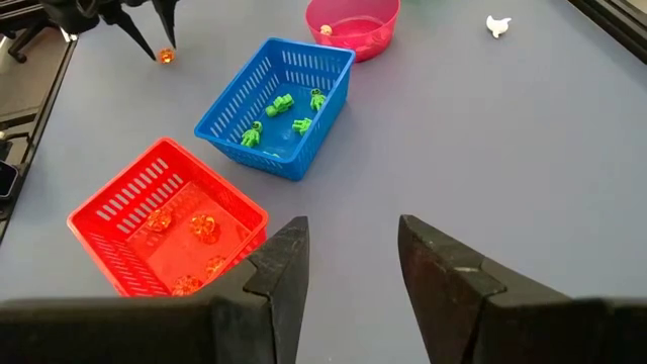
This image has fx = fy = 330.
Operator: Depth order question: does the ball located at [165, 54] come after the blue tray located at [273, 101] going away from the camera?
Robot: yes
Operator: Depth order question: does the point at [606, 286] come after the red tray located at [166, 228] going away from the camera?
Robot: no
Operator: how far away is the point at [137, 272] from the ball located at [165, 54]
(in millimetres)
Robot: 342
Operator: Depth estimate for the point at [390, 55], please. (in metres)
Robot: 0.416
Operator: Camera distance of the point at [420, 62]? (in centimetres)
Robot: 40.0
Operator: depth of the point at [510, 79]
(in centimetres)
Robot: 36.3
